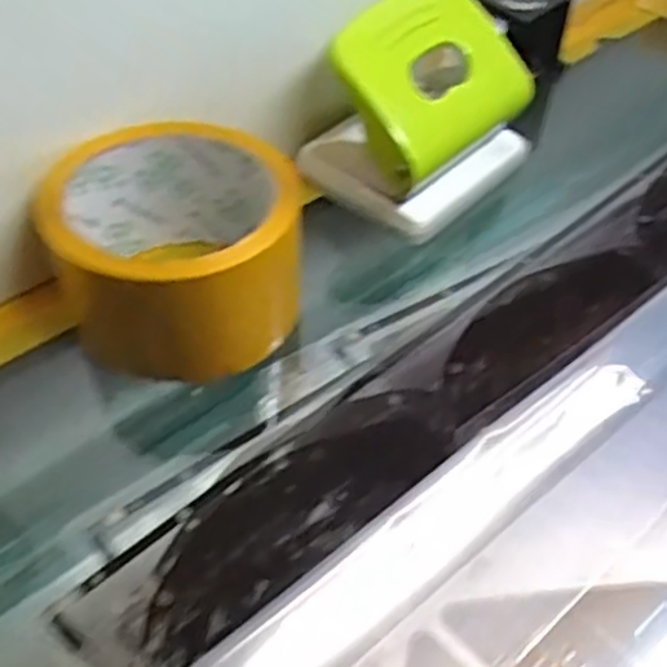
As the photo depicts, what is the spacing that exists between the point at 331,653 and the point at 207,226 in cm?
20.9

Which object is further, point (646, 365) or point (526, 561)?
point (646, 365)

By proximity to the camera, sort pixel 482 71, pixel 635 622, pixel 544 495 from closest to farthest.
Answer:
pixel 635 622
pixel 544 495
pixel 482 71

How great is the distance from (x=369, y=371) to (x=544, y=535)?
0.10 m

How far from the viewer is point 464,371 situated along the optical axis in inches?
13.07

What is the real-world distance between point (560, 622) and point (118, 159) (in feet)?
0.81

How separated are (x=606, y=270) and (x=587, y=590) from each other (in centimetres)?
17.1

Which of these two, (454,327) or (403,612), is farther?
(454,327)

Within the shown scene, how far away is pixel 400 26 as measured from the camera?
15.28 inches

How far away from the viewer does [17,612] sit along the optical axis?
437 millimetres

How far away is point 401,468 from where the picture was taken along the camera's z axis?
29.9 cm

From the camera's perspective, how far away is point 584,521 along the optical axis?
0.28 meters

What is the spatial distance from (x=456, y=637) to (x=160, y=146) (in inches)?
9.01

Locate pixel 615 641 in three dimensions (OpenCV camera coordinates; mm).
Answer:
(92, 100, 248)

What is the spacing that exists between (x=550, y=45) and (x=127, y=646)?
0.41 meters

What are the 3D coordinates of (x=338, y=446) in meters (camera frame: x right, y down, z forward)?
(0.002, 0.043, 0.302)

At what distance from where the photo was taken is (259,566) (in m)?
0.27

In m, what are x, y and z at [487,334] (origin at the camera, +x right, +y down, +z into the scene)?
(0.066, 0.001, 0.347)

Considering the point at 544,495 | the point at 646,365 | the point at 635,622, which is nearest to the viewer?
the point at 635,622

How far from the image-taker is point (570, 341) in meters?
0.34

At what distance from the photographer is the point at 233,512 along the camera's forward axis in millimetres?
281

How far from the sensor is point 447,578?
26.1cm

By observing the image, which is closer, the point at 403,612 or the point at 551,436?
the point at 403,612
